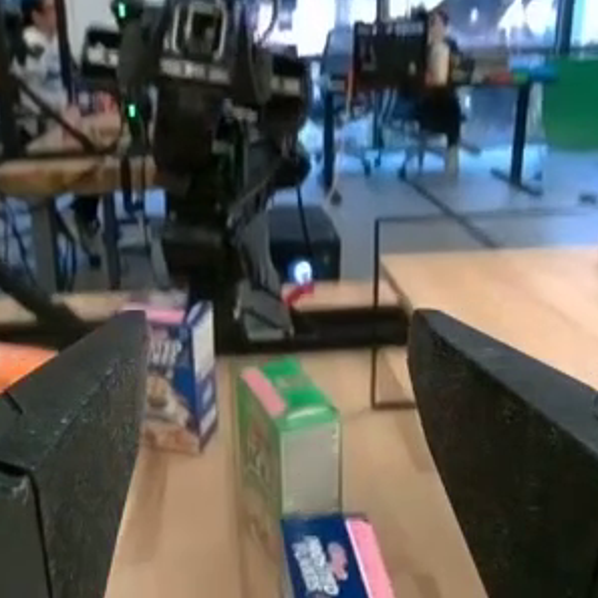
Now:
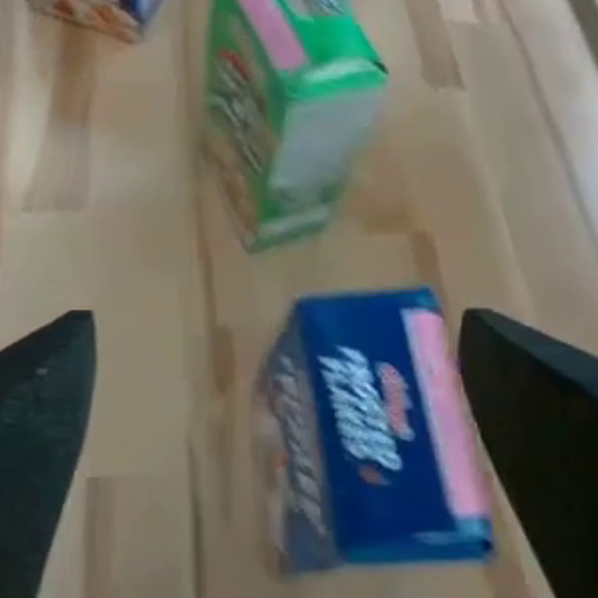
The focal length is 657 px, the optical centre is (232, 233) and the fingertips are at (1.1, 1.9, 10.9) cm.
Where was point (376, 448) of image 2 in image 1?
[323, 585]
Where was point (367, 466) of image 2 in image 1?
[318, 593]
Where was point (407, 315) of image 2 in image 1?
[349, 521]
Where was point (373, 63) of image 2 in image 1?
[332, 408]
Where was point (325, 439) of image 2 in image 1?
[294, 587]
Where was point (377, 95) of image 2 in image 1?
[338, 429]
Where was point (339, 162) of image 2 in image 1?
[327, 490]
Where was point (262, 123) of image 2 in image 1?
[270, 459]
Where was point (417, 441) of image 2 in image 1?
[350, 580]
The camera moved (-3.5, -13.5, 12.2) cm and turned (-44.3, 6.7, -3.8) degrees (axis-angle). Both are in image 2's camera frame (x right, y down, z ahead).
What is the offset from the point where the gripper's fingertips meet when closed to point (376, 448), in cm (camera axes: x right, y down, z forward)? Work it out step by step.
Match in image 1: (323, 585)
Lens distortion: small
Without the rotation = (323, 585) rotated by (44.3, -6.7, 3.8) degrees = (233, 45)
Parallax in y = 45 − 448 = -403 px
Pixels from centre = 45 − 233 = -188 px
Depth = (focal length × move down − pixels from centre × move ahead) / parallax = (657 × (-13.5) − (-188) × 12.2) / (-403) = (-8869.5 − (-2293.6)) / (-403) = -6575.9 / (-403) = 16.3 cm
Right of the camera = (x − centre x) × depth / focal length = (376 − 232) × 16.3 / 657 = 3.6 cm
Down from the camera = (y − centre y) × depth / focal length = (448 − 233) × 16.3 / 657 = 5.3 cm
Offset = (right, down, depth) − fingertips = (3.6, 5.3, 16.3) − (1.1, 1.9, 10.9) = (2.5, 3.4, 5.4) cm
Between the fingers? no
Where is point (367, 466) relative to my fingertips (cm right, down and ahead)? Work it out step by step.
Match in image 1: (318, 593)
Lens distortion: small
Without the rotation = (318, 593) rotated by (44.3, -6.7, 3.8) degrees = (228, 51)
Parallax in y = 51 − 466 = -415 px
Pixels from centre = 51 − 233 = -182 px
Depth = (focal length × move down − pixels from centre × move ahead) / parallax = (657 × (-13.5) − (-182) × 12.2) / (-415) = (-8869.5 − (-2220.4)) / (-415) = -6649.1 / (-415) = 16.0 cm
Right of the camera = (x − centre x) × depth / focal length = (367 − 232) × 16.0 / 657 = 3.3 cm
Down from the camera = (y − centre y) × depth / focal length = (466 − 233) × 16.0 / 657 = 5.7 cm
Offset = (right, down, depth) − fingertips = (3.3, 5.7, 16.0) − (1.1, 1.9, 10.9) = (2.2, 3.8, 5.1) cm
Between the fingers? no
